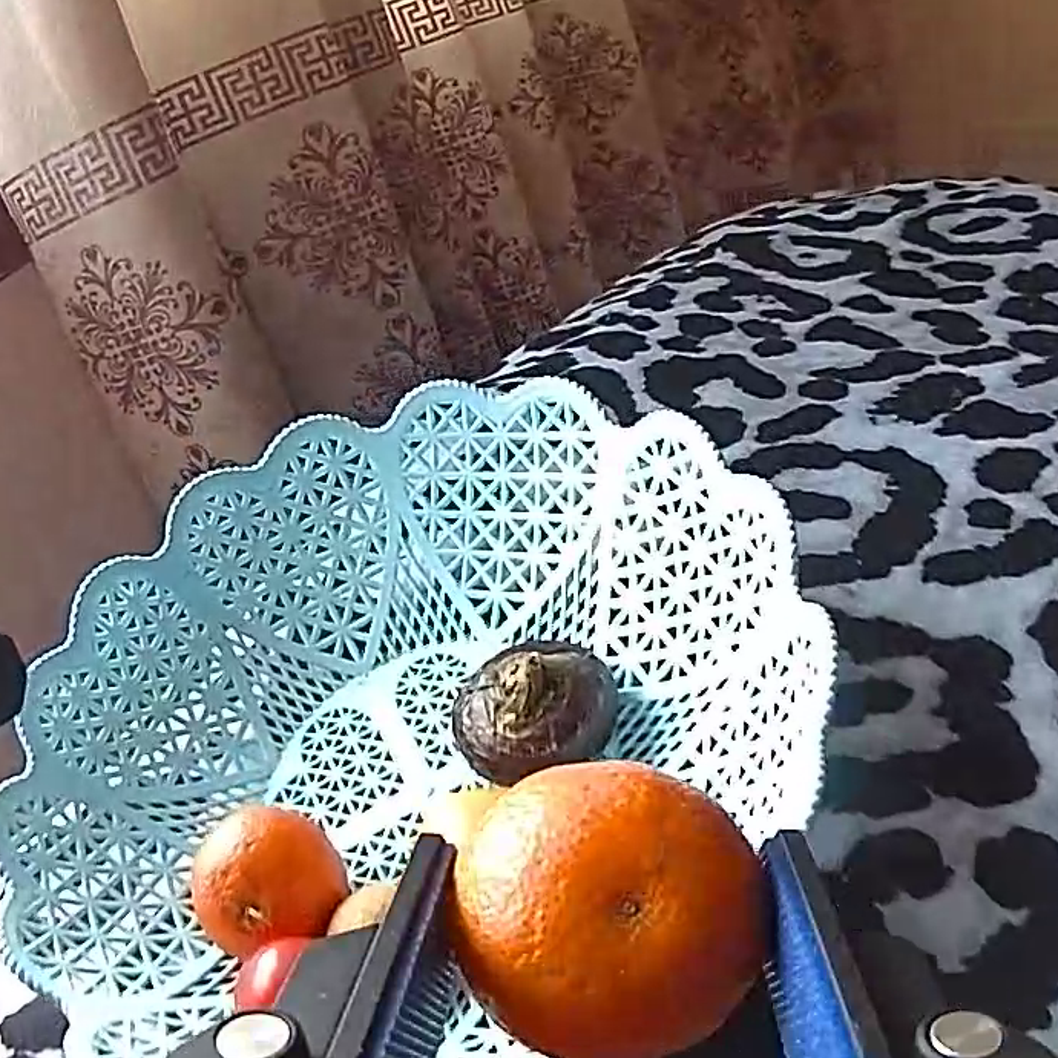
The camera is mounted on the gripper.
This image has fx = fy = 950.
The way the dark wrinkled fruit at (537, 707) must go, vertically in the frame, to land at the smooth orange fruit at (614, 916) is down.
the smooth orange fruit at (614, 916) is the destination; in depth from the camera, the dark wrinkled fruit at (537, 707) goes closer
